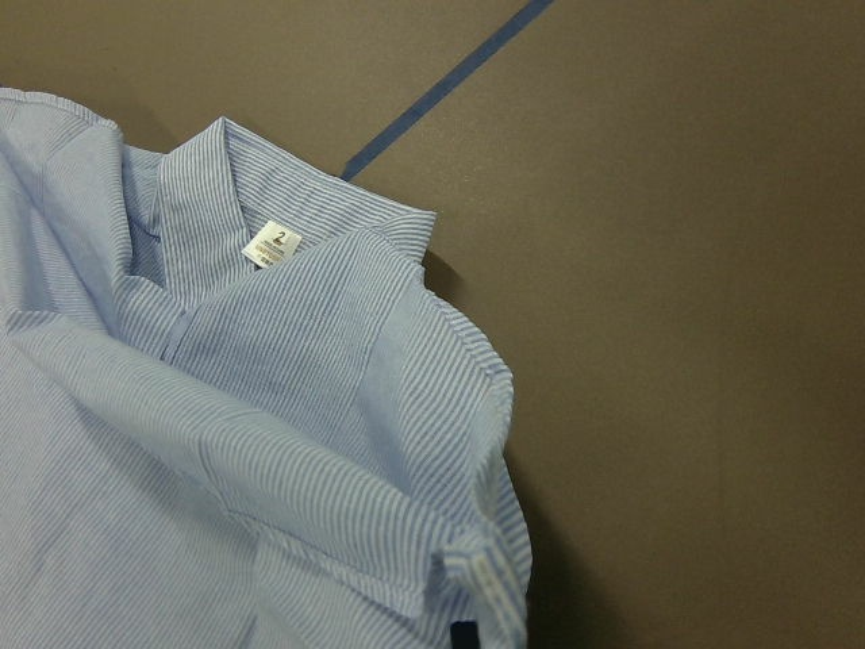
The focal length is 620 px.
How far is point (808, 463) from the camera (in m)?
0.237
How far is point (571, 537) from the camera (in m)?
0.250
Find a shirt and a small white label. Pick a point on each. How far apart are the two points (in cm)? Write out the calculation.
Shirt: at (250, 456), depth ~ 22.1 cm
Small white label: at (272, 246), depth ~ 30.6 cm
Gap across the image ~ 8.6 cm
Depth gap = 30.6 - 22.1 = 8.5 cm
Straight-line distance = sqrt(gap across the image**2 + depth gap**2) = sqrt(8.6**2 + 8.5**2) = 12.1 cm
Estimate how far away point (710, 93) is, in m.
0.295
